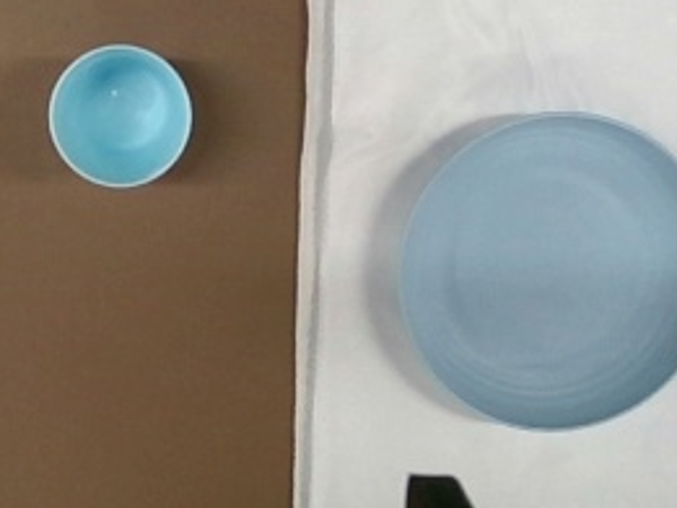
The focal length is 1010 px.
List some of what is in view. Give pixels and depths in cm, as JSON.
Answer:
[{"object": "blue plate", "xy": [558, 270], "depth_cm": 66.3}]

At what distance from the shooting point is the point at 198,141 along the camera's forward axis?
2.026 feet

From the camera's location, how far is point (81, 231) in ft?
2.020

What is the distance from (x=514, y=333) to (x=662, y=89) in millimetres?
178

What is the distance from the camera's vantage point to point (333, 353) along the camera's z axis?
2.151 feet

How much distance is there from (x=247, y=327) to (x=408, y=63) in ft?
0.635

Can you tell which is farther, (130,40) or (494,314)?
(494,314)

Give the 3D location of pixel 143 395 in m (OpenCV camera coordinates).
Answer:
(-0.125, 0.090, 0.642)

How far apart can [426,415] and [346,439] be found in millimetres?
53

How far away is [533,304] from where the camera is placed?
66.4 centimetres

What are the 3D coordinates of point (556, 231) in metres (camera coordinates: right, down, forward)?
(0.133, -0.016, 0.659)

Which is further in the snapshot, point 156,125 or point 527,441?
point 527,441

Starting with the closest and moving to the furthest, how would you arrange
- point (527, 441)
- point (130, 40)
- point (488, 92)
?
1. point (130, 40)
2. point (488, 92)
3. point (527, 441)

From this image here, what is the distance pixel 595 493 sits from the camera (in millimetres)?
702

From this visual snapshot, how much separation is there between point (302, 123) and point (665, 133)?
0.228 m

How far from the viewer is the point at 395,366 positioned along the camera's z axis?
0.663 m

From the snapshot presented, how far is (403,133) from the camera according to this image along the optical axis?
63.5 centimetres

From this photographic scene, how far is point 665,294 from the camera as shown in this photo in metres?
0.673
